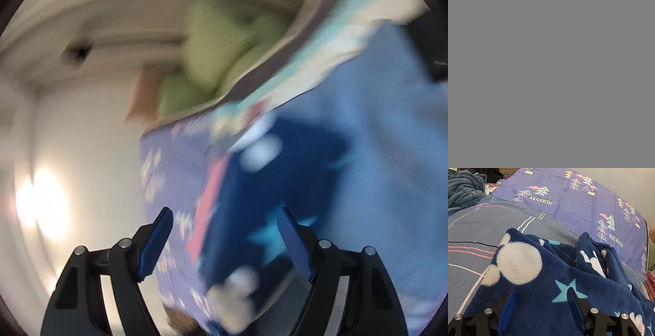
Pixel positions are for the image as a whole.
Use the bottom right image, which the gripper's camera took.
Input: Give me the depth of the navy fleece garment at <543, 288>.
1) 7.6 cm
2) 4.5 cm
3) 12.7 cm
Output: 3) 12.7 cm
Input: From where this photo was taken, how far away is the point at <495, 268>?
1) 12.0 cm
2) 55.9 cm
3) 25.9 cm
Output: 1) 12.0 cm
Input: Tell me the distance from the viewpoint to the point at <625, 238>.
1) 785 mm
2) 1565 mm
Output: 1) 785 mm
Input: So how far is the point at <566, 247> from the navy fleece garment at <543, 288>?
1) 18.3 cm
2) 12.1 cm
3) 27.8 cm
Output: 2) 12.1 cm
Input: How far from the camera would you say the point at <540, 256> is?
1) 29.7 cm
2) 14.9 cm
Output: 2) 14.9 cm
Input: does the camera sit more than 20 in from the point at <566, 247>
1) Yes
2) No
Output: 2) No
